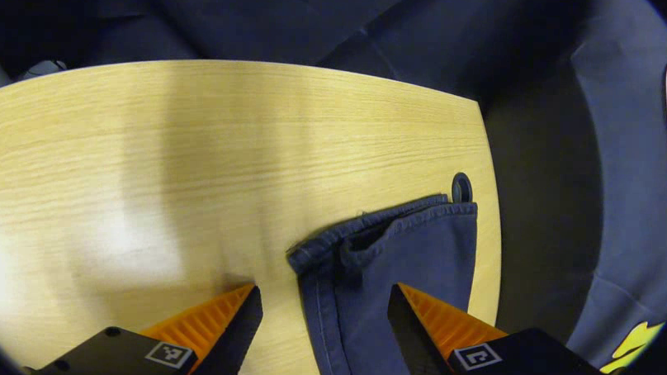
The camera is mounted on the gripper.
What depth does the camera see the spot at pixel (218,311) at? approx. 10.6 centimeters
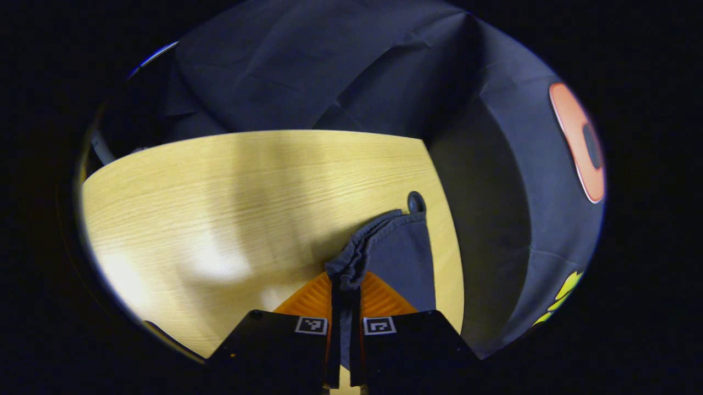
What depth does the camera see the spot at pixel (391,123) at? approx. 43.2 centimeters
